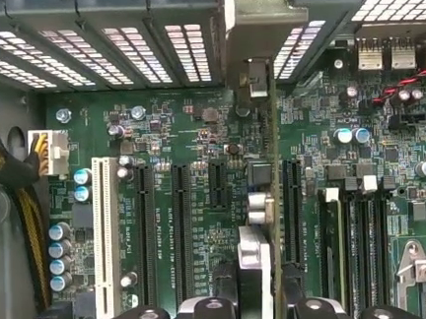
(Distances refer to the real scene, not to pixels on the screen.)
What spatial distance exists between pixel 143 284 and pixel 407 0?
190mm

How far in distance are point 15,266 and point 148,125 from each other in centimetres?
9.8

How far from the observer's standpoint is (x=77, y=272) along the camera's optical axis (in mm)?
219

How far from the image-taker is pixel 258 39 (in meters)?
0.12

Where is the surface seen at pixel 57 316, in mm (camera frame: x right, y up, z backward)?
(-79, -80, -203)

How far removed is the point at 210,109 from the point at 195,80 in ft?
0.07

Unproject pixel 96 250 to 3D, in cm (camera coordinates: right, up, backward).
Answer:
(-6.0, -4.7, -20.7)

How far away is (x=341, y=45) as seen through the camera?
0.629 feet

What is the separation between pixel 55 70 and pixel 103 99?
4.7cm

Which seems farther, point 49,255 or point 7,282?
point 49,255

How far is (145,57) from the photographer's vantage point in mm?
161

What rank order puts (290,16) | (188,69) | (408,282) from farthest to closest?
(408,282)
(188,69)
(290,16)

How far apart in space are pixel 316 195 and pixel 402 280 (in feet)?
0.22

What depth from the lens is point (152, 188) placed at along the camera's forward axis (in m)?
0.22

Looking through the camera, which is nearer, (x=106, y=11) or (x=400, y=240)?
(x=106, y=11)

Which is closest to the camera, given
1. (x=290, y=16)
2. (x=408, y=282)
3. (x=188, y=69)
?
(x=290, y=16)

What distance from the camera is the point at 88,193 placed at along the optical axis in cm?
21.3

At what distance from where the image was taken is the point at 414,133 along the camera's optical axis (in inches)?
8.37

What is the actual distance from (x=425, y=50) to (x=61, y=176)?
20.8 centimetres

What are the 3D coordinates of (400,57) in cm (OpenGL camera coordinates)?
(10.0, 5.4, -19.9)

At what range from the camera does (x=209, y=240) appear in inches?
8.53

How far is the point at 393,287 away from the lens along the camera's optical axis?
21.0 cm
